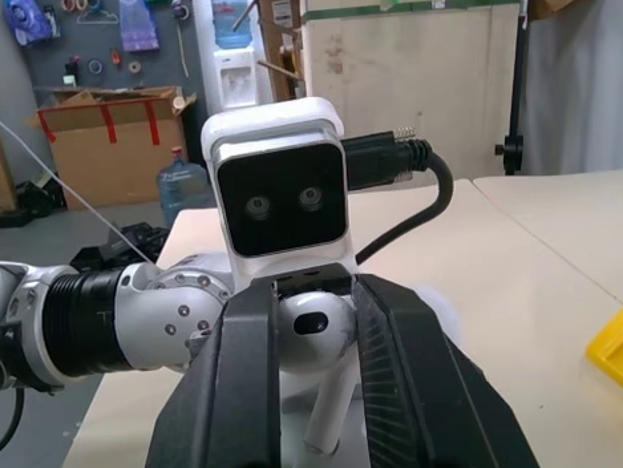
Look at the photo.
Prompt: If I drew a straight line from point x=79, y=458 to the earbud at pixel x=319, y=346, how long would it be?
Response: They're about 25.2 centimetres apart.

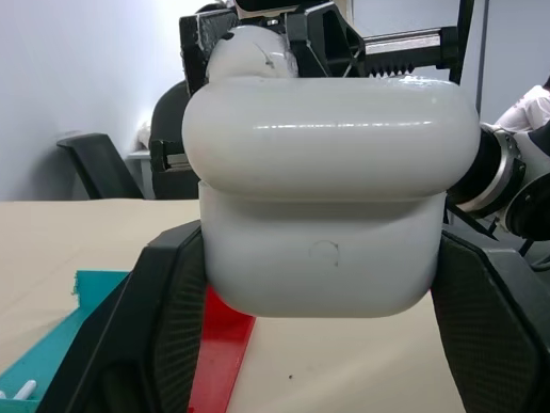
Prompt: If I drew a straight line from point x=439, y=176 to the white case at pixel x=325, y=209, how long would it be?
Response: They're about 2.1 centimetres apart.

